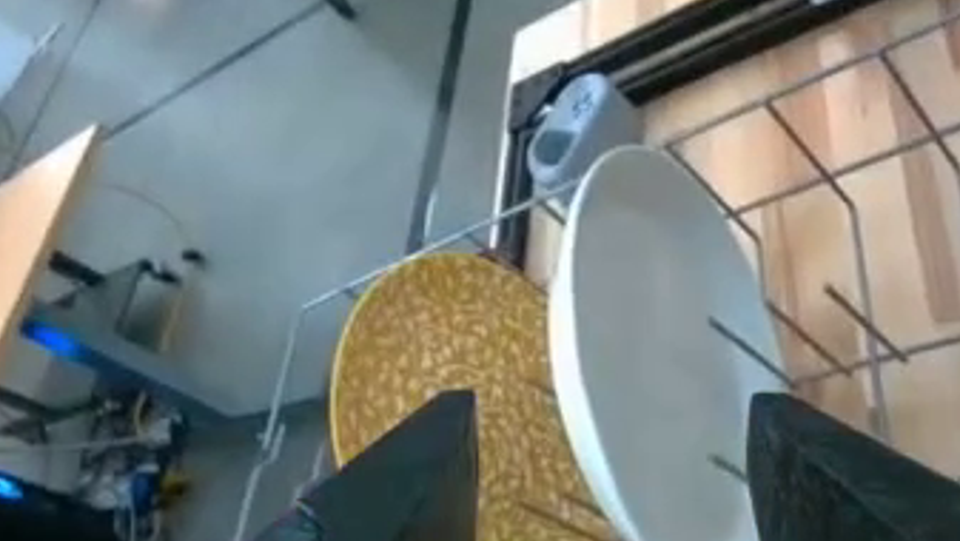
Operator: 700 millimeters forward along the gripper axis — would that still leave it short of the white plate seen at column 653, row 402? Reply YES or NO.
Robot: NO
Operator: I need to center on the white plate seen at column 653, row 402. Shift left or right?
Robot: Looks like right.
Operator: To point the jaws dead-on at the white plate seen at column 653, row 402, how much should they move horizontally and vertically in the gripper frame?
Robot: You'd move 46 millimeters to the right and 151 millimeters down.
